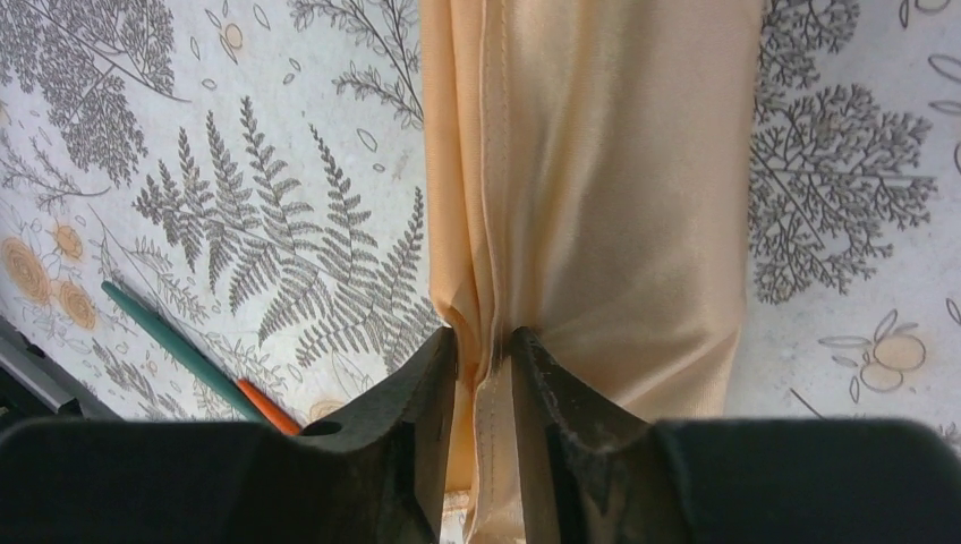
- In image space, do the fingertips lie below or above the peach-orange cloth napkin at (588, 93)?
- In the 2D image, the fingertips are below the peach-orange cloth napkin at (588, 93).
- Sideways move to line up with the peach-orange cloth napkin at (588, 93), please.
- About 1.0 in right, I think.
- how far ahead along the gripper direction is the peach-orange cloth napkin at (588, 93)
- Around 1.0 in to go.
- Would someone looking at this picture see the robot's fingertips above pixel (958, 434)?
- Yes.
